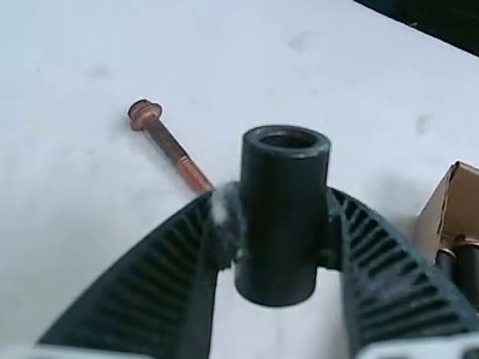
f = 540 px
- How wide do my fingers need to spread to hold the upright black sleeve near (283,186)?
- 2 centimetres
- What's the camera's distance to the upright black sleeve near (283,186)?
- 12 centimetres
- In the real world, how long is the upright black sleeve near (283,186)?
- 4 centimetres
